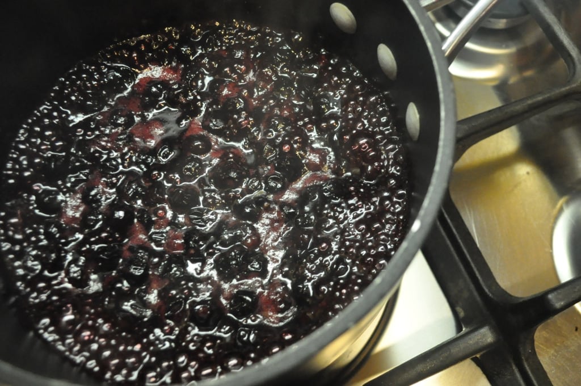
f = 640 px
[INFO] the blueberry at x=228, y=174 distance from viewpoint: 24.7 cm
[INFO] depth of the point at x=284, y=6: 27.0 cm
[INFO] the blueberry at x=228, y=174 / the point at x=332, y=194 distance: 4.1 cm
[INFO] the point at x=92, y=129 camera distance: 25.9 cm
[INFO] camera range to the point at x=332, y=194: 24.2 cm
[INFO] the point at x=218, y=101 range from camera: 26.3 cm
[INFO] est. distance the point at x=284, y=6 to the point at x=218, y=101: 5.0 cm
